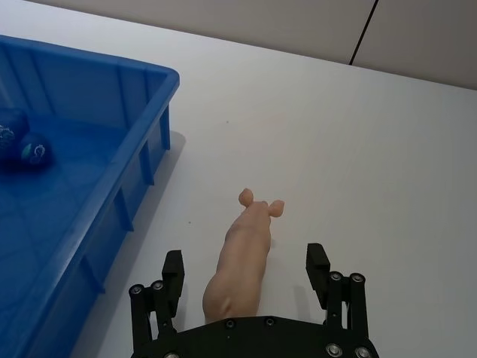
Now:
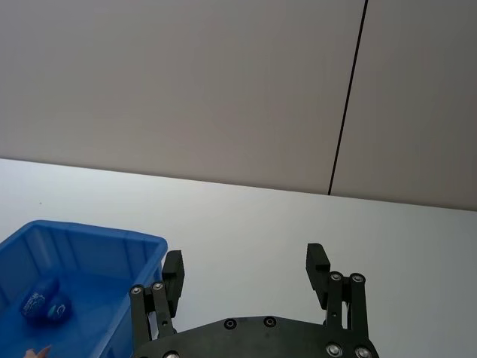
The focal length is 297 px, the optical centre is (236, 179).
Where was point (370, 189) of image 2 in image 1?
[398, 61]
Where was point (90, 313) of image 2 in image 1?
[78, 162]
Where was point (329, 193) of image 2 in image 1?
[350, 63]
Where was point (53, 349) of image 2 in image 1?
[35, 197]
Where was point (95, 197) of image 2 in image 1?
[61, 38]
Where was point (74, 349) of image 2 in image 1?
[63, 198]
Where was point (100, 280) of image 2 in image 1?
[85, 128]
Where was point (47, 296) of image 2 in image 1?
[16, 131]
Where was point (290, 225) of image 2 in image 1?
[310, 90]
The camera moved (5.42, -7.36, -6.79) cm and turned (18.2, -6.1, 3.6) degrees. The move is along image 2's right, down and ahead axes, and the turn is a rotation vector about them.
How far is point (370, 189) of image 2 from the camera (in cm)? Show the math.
Same point in image 1: (398, 61)
Lens distortion: small
Corrected for the turn = (398, 61) rotated by (-18.2, 6.1, -3.6) degrees = (422, 147)
Parallax in x = 422 - 370 = 52 px
Pixels from centre = 422 - 236 = 186 px
Depth = (focal length × move right - pixels from centre × move ahead) / parallax = (297 × 5.42 - 186 × (-6.79)) / 52 = (1609.74 - (-1262.94)) / 52 = 2872.68 / 52 = 55.2 cm
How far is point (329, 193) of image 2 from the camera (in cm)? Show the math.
Same point in image 1: (350, 63)
Lens distortion: small
Corrected for the turn = (350, 63) rotated by (-18.2, 6.1, -3.6) degrees = (374, 152)
Parallax in x = 374 - 329 = 45 px
Pixels from centre = 374 - 236 = 138 px
Depth = (focal length × move right - pixels from centre × move ahead) / parallax = (297 × 5.42 - 138 × (-6.79)) / 45 = (1609.74 - (-937.02)) / 45 = 2546.76 / 45 = 56.6 cm
